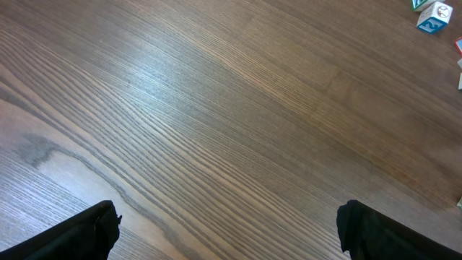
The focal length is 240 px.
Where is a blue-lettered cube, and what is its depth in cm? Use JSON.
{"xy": [435, 16], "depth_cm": 37.1}
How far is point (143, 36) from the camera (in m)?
0.36
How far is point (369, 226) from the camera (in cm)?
8.0
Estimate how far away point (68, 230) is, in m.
0.07
